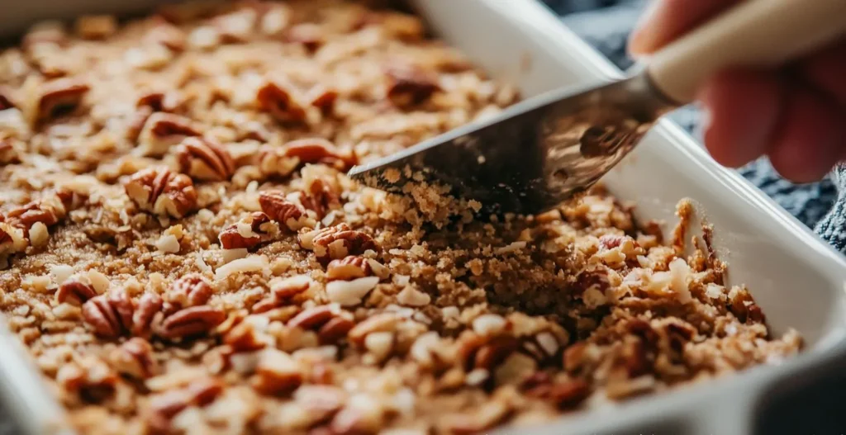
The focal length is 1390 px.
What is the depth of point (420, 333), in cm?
38.6
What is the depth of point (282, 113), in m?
0.49
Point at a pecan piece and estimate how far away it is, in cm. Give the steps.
Position in the image: (320, 153)
Edges: (284, 145), (357, 161)
Size in pixels = sqrt((357 - 284)^2 + (161 - 145)^2) = 75 px
Actual size: about 2.5 cm
Distance from the camera = focal length * actual size / size in pixels = 1390 * 2.5 / 75 = 46.3 cm
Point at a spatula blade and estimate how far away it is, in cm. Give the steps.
Position in the image: (525, 149)
Edges: (354, 177), (654, 119)
Size in pixels = sqrt((654 - 354)^2 + (177 - 119)^2) = 306 px
Actual size: about 9.2 cm
Distance from the camera = focal length * actual size / size in pixels = 1390 * 9.2 / 306 = 41.8 cm
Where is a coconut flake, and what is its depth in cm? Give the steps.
Position in the image: (350, 290)
Edges: (328, 295), (378, 283)
Size in pixels = sqrt((378 - 328)^2 + (295 - 283)^2) = 51 px
Actual size: about 1.5 cm
Distance from the camera = focal length * actual size / size in pixels = 1390 * 1.5 / 51 = 40.9 cm
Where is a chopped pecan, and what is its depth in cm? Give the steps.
Position in the image: (162, 191)
Edges: (125, 182), (197, 200)
Size in pixels = sqrt((197 - 125)^2 + (200 - 182)^2) = 74 px
Actual size: about 2.3 cm
Distance from the camera = focal length * actual size / size in pixels = 1390 * 2.3 / 74 = 43.2 cm
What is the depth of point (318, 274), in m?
0.41
